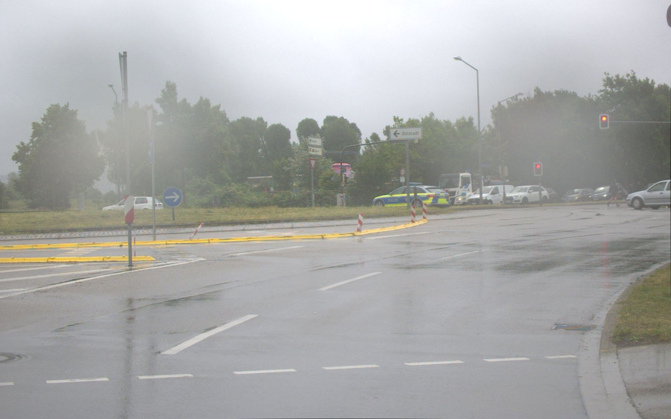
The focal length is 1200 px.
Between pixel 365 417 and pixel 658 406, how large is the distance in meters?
2.06

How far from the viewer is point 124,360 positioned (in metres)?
20.7

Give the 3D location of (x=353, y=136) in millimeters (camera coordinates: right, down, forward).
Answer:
(757, -2626, 45950)

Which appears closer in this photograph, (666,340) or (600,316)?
(666,340)

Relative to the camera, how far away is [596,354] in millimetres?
10623

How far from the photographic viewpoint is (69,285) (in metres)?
17.3

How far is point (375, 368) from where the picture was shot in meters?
9.68

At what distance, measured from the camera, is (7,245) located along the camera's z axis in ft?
85.1

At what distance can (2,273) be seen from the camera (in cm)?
1942

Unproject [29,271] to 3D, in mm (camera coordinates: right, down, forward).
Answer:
(-5120, 1102, 20165)

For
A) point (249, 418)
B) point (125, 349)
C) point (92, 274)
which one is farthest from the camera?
point (125, 349)

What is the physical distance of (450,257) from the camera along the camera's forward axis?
45532 mm

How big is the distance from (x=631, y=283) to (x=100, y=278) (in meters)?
7.85

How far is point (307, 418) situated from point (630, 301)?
706 centimetres

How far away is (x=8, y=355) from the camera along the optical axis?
10.3 metres

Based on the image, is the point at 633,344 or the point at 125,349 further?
the point at 125,349

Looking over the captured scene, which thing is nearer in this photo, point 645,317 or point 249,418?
point 249,418

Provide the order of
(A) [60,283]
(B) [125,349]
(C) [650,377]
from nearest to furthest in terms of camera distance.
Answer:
(C) [650,377], (A) [60,283], (B) [125,349]

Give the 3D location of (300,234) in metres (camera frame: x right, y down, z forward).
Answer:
(-0.86, 0.75, 30.99)

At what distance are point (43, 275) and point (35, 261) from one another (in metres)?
3.19

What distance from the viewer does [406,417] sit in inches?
313

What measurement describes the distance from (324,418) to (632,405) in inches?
85.5

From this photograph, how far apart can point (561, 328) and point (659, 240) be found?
162 inches
